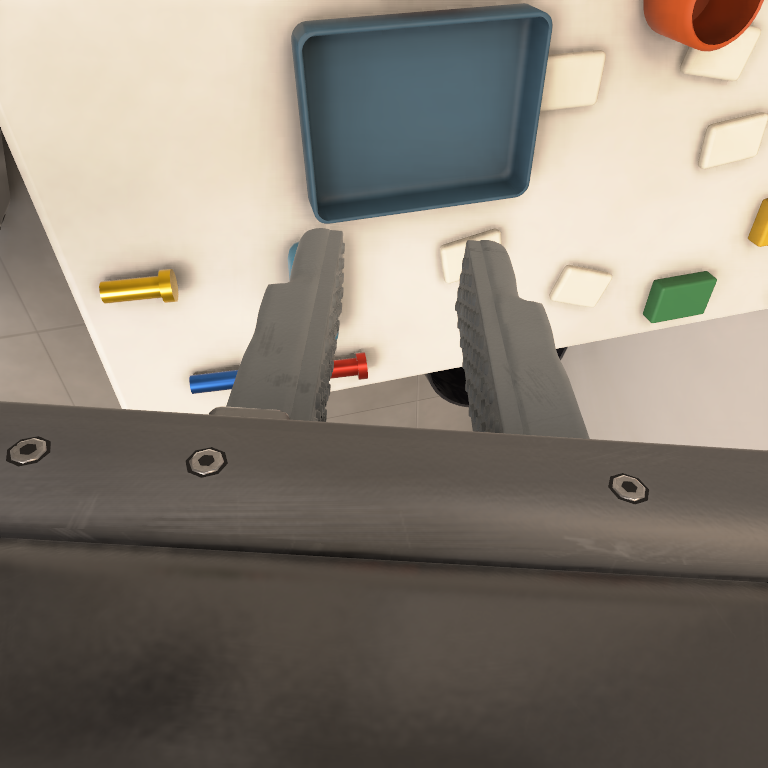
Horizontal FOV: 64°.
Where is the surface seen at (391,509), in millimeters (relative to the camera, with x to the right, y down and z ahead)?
(1, 14, 69)

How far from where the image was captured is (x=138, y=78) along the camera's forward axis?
0.366m

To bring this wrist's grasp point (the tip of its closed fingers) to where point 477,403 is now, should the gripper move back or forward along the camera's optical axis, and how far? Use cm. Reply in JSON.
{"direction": "back", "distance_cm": 4.0}

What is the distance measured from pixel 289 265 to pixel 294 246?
0.015 meters

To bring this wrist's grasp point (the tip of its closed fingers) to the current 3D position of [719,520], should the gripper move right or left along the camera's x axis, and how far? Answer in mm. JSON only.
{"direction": "right", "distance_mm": 34}

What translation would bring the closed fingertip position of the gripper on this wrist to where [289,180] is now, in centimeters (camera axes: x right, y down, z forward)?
(-7.1, -11.3, 27.0)

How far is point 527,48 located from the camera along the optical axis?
40.7 centimetres

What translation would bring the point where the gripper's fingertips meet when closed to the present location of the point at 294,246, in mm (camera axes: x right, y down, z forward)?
(-71, -71, 289)

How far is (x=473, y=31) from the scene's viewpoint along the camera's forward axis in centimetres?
39.5

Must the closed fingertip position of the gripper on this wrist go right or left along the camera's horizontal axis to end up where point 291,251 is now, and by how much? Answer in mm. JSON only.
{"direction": "left", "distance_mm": 73}

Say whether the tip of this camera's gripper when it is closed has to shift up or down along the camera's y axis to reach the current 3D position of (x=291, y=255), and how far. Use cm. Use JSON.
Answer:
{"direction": "up", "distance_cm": 6.4}

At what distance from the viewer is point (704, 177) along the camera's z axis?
52.2 cm

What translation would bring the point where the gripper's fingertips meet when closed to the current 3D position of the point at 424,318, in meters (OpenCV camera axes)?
(0.031, -0.028, 0.383)

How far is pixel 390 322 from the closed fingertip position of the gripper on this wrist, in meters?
0.377

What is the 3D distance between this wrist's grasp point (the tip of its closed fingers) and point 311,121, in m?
0.288

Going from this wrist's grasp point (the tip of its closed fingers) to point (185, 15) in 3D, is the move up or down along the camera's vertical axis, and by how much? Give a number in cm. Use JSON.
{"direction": "up", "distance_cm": 18.2}

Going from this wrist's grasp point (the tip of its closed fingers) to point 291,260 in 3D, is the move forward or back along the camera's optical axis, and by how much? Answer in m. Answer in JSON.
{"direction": "forward", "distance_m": 0.284}

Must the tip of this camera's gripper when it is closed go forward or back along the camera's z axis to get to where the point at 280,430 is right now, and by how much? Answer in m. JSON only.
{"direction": "back", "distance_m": 0.084}
